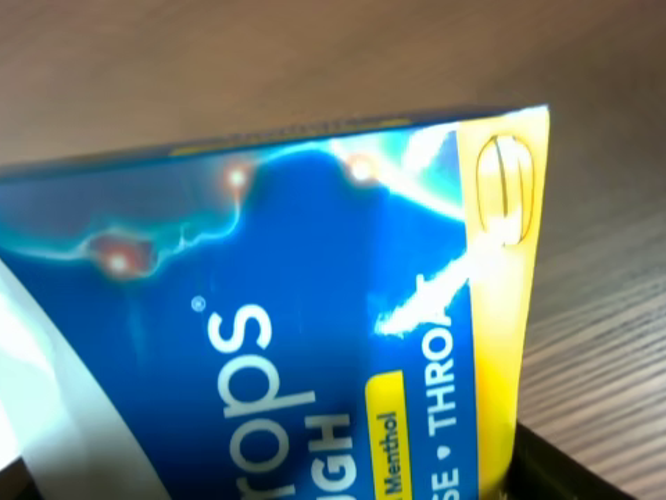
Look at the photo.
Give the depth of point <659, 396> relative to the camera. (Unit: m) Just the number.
0.211
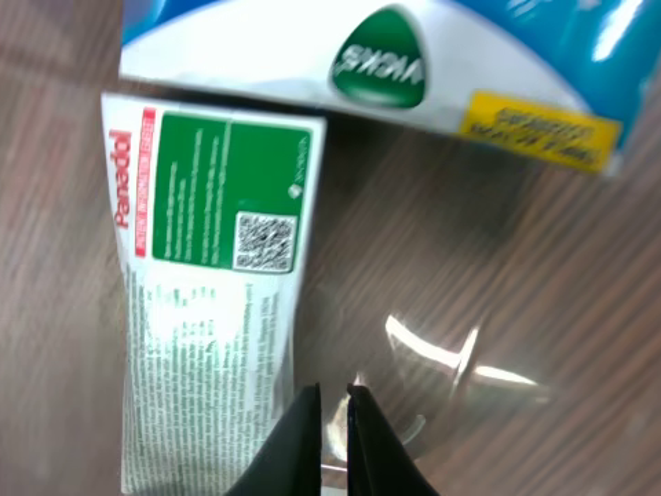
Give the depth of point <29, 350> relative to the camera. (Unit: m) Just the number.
0.165
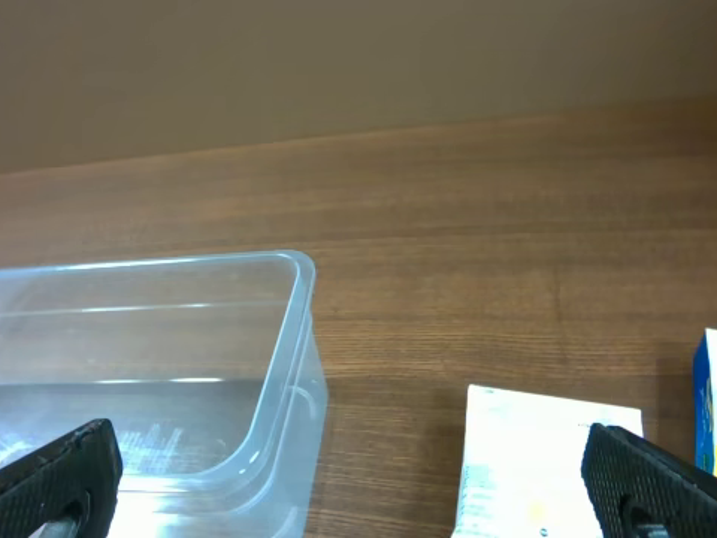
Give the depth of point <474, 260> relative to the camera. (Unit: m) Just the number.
0.384
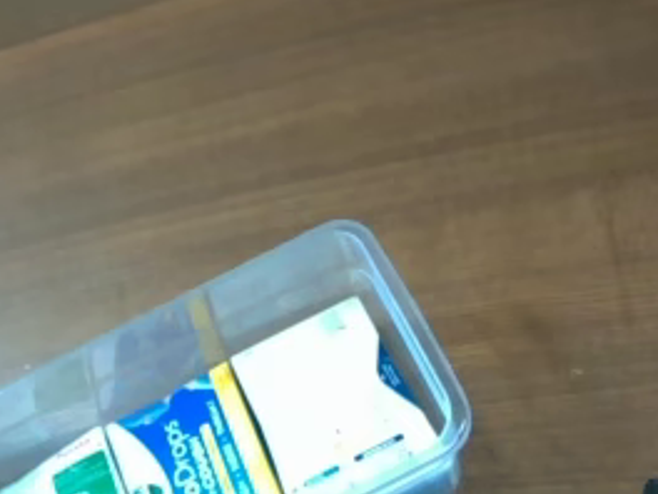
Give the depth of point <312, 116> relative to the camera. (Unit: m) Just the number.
0.588
